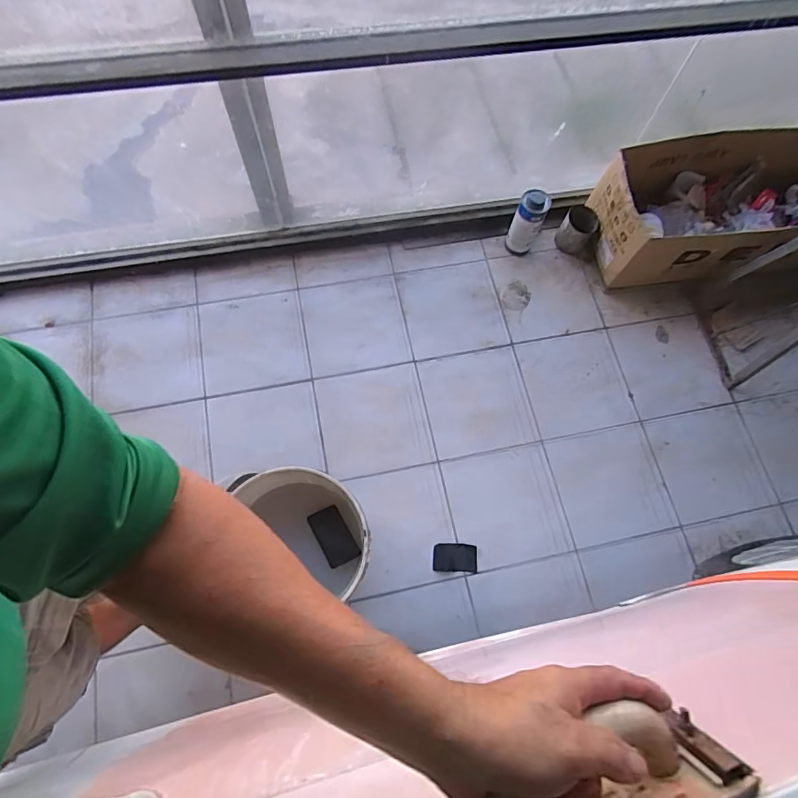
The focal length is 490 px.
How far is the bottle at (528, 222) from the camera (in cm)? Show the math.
Endpoints: (540, 189), (514, 254)
Actual span ≈ 21.7 cm
Apparent span = √((540 - 514)² + (254 - 189)²) = 70 px
Distance = focal length · actual span / apparent span = 490 · 21.7 / 70 = 151.9 cm
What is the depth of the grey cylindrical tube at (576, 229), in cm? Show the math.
Endpoints: (589, 208), (562, 252)
Actual span ≈ 16.8 cm
Apparent span = √((589 - 562)² + (252 - 208)²) = 52 px
Distance = focal length · actual span / apparent span = 490 · 16.8 / 52 = 158.3 cm
